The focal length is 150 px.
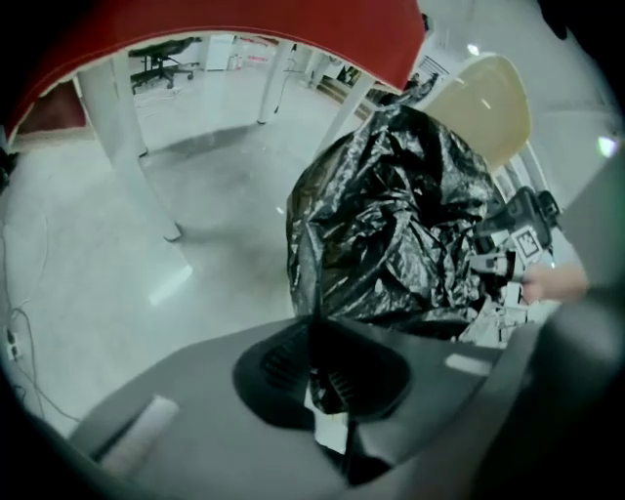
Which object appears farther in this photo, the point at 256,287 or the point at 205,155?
the point at 205,155

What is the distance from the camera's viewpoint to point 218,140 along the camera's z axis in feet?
1.84

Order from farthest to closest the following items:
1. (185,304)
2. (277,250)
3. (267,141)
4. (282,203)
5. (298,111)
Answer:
(298,111)
(267,141)
(282,203)
(277,250)
(185,304)

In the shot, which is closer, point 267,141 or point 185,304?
point 185,304

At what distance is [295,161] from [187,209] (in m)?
0.56

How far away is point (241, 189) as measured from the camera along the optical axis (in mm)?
517

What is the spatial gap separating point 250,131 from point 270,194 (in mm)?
502

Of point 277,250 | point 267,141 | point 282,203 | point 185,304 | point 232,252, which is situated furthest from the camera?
point 267,141

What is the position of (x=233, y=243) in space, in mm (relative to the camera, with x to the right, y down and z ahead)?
(-250, -4, 429)

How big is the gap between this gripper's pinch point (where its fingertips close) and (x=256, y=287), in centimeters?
35.4

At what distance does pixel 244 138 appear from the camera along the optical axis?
642 mm

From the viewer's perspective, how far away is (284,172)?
65.3 centimetres

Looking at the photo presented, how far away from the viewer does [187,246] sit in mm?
359

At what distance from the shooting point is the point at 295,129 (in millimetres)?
881

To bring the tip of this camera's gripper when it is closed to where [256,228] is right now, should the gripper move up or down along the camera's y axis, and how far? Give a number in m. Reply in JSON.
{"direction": "up", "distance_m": 0.111}

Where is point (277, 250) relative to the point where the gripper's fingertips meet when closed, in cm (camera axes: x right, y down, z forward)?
(-12.8, -3.4, 37.4)

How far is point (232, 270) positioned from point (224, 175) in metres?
0.39

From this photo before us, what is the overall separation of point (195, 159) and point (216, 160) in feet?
0.30

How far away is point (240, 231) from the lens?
0.46 meters

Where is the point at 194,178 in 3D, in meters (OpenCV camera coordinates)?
(-0.455, -0.256, 0.446)

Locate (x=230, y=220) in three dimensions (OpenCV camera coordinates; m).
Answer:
(-0.278, -0.083, 0.455)

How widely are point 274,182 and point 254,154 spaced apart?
0.666 ft

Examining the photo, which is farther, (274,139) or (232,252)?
(274,139)

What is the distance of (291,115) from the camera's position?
96.9 centimetres

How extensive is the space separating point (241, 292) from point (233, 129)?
0.85 meters

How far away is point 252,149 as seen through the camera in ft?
2.06
